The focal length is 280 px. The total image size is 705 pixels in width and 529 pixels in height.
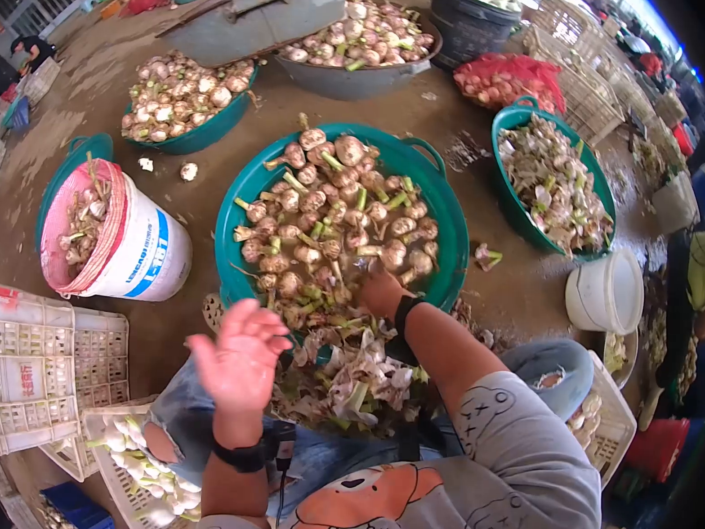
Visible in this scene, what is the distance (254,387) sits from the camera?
26.9cm

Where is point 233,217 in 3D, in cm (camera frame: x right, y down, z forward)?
(-27.4, -11.1, 59.4)

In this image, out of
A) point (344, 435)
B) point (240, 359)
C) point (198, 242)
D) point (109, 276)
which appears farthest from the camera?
point (198, 242)

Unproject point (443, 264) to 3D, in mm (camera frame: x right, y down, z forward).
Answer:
(212, -2, 620)

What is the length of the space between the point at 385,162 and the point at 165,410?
700 mm

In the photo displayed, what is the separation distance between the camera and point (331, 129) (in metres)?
0.620

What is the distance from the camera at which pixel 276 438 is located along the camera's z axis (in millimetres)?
283

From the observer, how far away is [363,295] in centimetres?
58.3

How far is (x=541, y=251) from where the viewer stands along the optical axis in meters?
0.790

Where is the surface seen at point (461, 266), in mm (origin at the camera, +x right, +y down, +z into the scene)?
(239, 4, 574)

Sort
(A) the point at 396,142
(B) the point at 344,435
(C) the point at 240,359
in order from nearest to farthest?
1. (C) the point at 240,359
2. (B) the point at 344,435
3. (A) the point at 396,142

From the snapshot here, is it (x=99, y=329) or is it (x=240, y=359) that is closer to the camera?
(x=240, y=359)

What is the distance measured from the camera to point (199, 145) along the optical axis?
2.573 feet

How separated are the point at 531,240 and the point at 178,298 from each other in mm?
1160

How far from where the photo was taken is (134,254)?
1.457 ft

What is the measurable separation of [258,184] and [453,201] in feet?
1.518

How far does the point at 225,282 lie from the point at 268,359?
0.293 metres

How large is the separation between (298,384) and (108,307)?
0.716 metres

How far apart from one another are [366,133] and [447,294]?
0.433 meters

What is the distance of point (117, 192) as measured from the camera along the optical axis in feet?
1.216

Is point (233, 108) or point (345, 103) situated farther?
point (345, 103)

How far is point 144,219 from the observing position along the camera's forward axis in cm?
46.6

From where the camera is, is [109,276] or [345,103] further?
[345,103]
